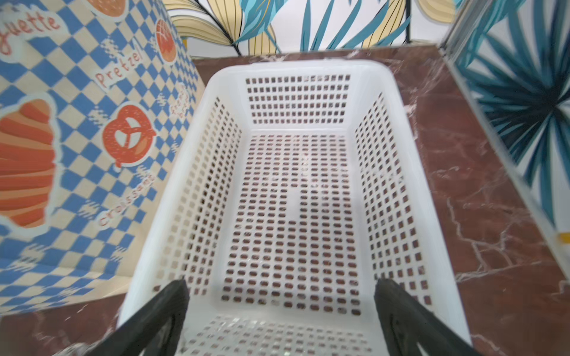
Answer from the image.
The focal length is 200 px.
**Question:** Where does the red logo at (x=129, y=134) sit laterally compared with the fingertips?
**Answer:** I'd say 0.149 m to the left.

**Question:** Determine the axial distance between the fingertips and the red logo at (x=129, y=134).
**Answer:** About 0.128 m along the axis.

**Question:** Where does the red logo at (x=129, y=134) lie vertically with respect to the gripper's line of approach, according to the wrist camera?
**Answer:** Move 0.034 m up.

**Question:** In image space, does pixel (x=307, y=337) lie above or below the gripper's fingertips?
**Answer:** Pixel (x=307, y=337) appears below the gripper's fingertips in the photo.

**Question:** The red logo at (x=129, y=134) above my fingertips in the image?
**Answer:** Yes.

